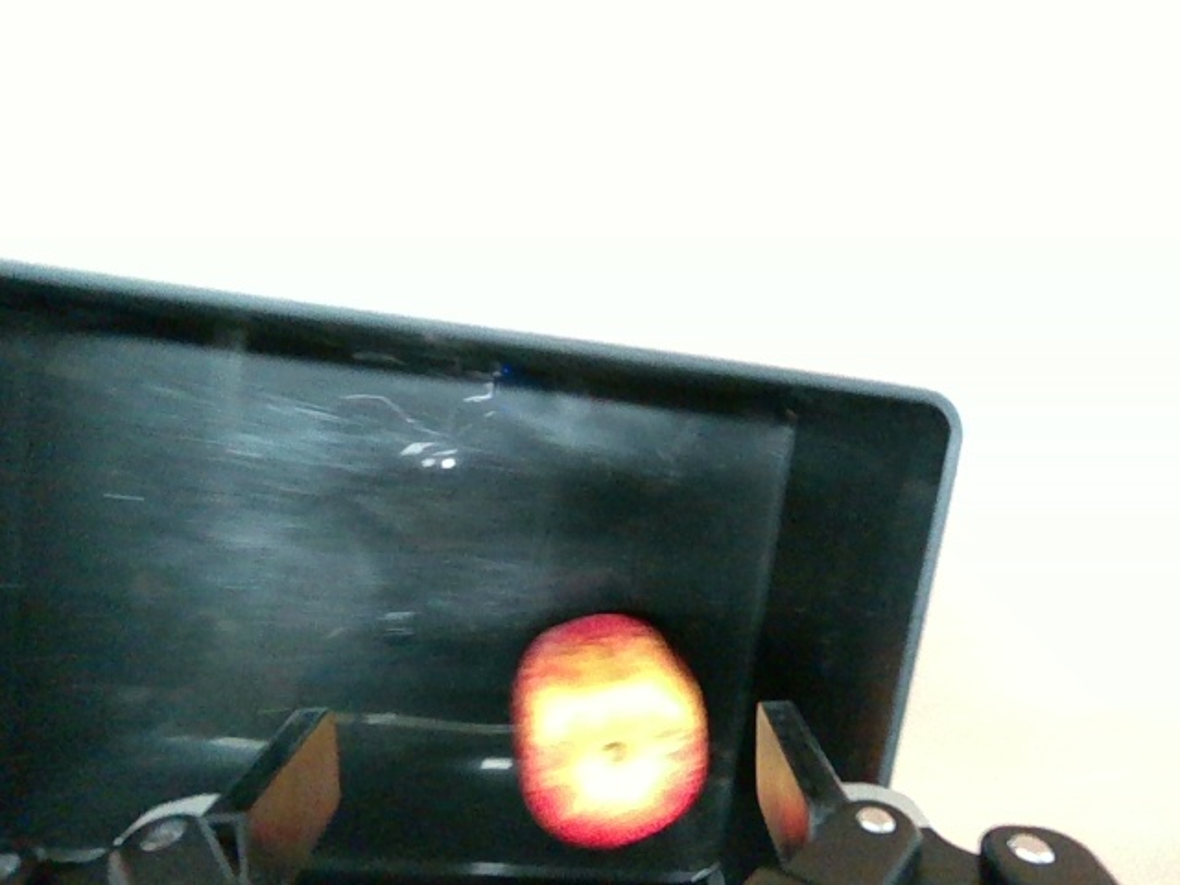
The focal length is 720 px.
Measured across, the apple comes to 0.067 m.
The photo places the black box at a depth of 0.228 m.
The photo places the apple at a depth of 0.235 m.
